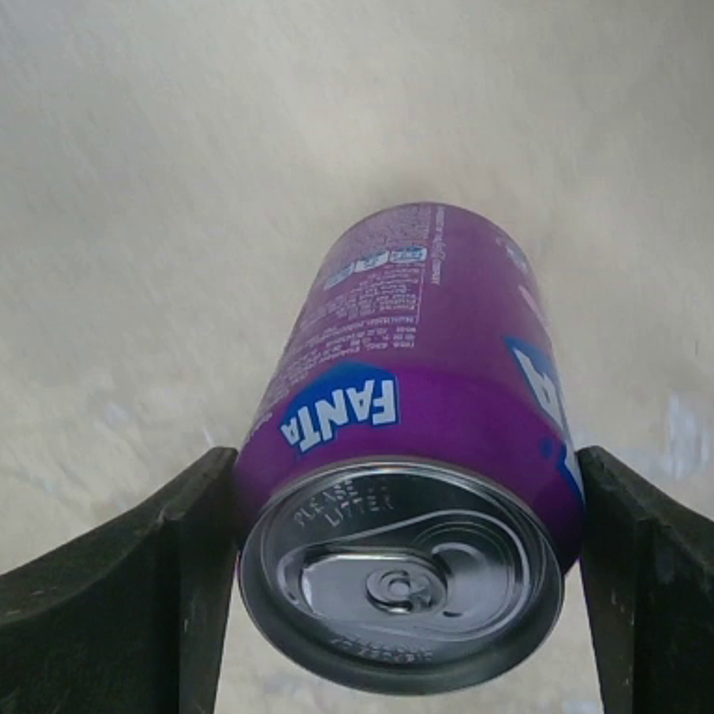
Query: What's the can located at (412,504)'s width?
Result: 5.6 cm
